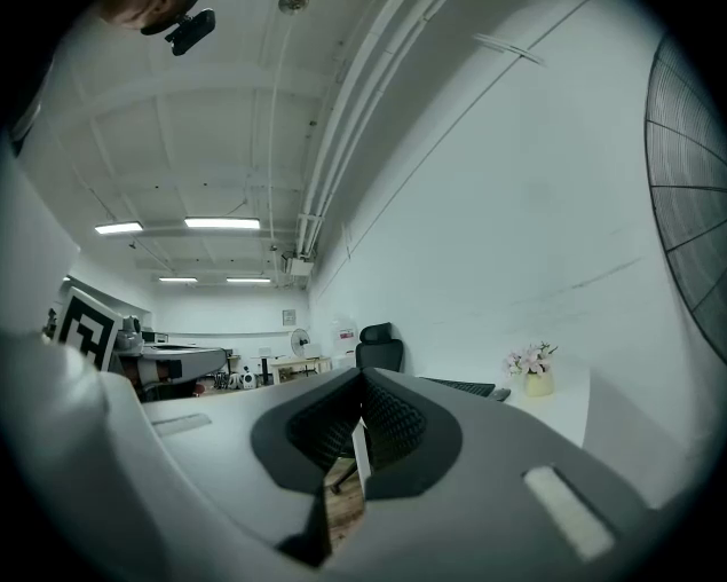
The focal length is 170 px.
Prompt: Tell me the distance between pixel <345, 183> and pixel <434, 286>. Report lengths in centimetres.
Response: 229.2 cm

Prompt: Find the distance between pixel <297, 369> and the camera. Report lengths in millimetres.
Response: 4668 mm

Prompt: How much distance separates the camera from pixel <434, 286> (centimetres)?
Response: 101.9 cm

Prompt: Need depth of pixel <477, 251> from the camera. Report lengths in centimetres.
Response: 75.4 cm

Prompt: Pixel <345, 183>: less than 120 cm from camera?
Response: no

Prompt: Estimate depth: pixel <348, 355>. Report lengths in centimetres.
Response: 193.9 cm

